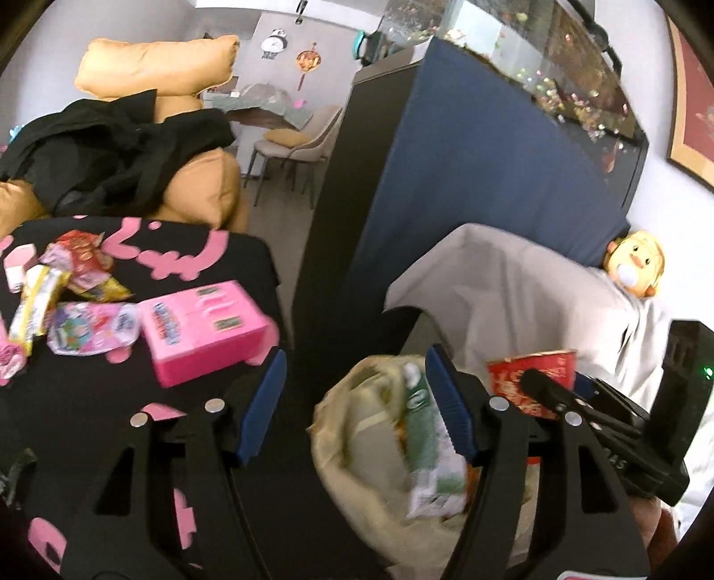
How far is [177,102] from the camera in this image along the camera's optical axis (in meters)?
0.62

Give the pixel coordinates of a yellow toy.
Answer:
[636,264]

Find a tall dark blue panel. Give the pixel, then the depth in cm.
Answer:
(469, 178), 40.2 cm

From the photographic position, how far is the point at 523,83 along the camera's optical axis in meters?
0.35

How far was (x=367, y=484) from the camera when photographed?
0.18 meters

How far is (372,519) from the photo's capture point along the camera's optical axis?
14.6 centimetres

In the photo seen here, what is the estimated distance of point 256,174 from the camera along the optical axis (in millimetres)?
2346

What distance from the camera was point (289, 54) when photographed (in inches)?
114.09

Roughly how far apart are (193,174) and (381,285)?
1.348 ft

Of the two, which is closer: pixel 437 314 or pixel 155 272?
pixel 155 272

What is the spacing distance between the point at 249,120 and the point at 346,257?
223.5 centimetres

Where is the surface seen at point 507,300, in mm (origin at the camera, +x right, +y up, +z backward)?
(204, -20, -323)

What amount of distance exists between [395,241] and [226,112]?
2390 mm

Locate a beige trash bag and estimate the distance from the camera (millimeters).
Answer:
(348, 469), 187 millimeters

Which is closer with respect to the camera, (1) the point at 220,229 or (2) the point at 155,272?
(2) the point at 155,272

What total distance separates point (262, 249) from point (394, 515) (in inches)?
16.35

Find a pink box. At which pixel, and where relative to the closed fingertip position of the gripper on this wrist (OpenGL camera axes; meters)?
(205, 330), offset (-0.125, -0.003, -0.076)

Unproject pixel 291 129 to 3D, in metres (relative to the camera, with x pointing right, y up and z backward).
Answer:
(-0.520, 1.297, -1.982)

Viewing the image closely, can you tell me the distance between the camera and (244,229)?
52.1 centimetres

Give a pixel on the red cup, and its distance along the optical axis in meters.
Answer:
[510,378], 0.171 meters

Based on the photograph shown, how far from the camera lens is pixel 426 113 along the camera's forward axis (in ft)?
1.07

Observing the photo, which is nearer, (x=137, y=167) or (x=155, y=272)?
(x=155, y=272)
